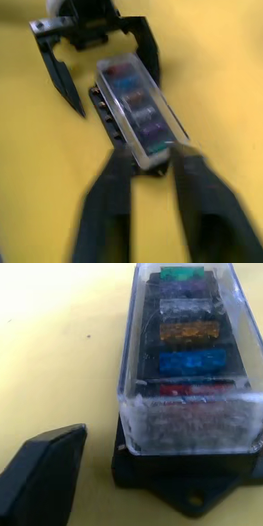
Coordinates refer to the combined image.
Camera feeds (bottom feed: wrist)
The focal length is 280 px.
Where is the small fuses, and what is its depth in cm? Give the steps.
Position in the image: (189, 360)
Edge pixels: (159, 365), (225, 360)
Span in pixels = √((225 - 159)² + (365 - 360)²) = 66 px
Physical span ≈ 1.9 cm
Depth = focal length × physical span / span in pixels = 280 × 1.9 / 66 = 8.1 cm
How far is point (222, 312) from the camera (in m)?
0.10
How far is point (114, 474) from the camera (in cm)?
8.9
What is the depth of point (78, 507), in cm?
8.8
